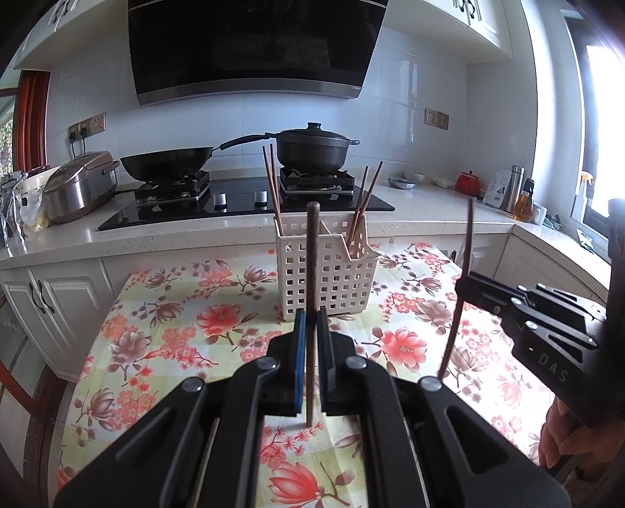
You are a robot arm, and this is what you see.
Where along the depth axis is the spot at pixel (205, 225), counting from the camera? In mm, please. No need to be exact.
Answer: 468mm
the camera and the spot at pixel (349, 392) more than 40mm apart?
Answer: yes
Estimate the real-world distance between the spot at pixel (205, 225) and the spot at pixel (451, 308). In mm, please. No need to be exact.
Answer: 526mm
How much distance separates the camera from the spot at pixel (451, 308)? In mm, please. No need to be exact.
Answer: 407mm
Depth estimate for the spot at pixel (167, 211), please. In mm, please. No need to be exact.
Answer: 540mm
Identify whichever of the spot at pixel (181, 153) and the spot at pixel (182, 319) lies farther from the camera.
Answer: the spot at pixel (181, 153)
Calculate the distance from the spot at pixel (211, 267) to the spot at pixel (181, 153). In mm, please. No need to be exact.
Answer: 322mm
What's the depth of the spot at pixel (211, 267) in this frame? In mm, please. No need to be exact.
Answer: 487mm
